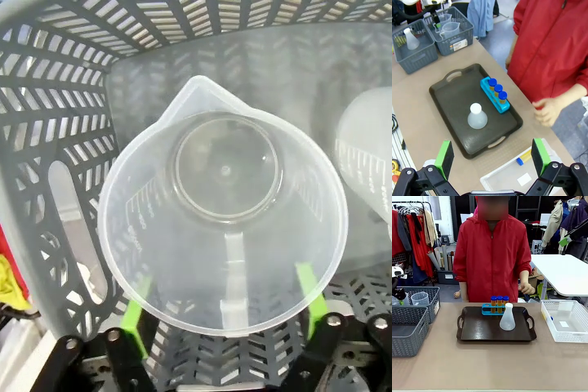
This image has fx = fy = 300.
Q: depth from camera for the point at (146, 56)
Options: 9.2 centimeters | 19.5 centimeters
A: 19.5 centimeters
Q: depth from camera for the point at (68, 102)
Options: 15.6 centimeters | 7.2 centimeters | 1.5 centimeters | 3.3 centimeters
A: 15.6 centimeters
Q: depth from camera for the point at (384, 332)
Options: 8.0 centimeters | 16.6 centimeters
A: 8.0 centimeters
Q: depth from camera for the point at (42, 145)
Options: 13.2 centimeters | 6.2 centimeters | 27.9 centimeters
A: 13.2 centimeters
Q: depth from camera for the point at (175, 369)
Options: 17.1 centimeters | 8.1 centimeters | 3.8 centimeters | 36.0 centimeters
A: 17.1 centimeters
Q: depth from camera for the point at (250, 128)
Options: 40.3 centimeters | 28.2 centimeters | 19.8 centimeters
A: 19.8 centimeters
